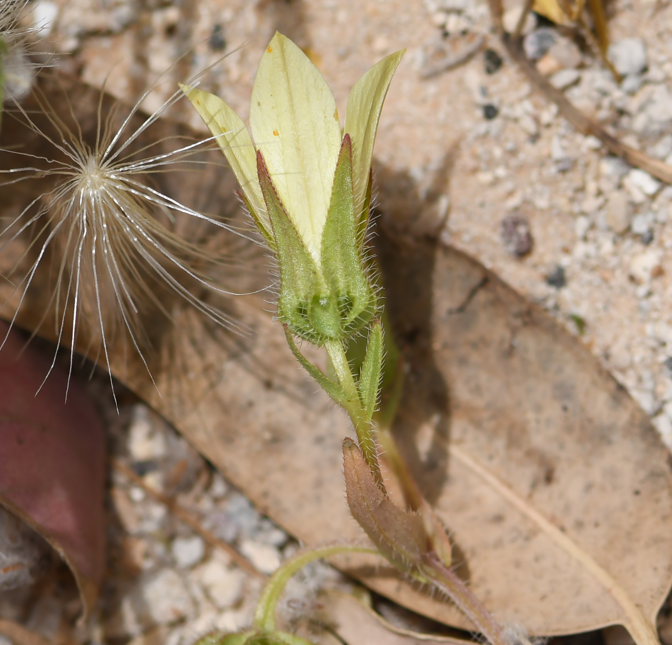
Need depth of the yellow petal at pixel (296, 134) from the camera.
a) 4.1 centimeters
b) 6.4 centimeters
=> b)
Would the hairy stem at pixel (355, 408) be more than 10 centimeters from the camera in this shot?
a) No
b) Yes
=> a)
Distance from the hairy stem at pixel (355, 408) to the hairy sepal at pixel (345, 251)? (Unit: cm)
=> 0.9 centimeters.
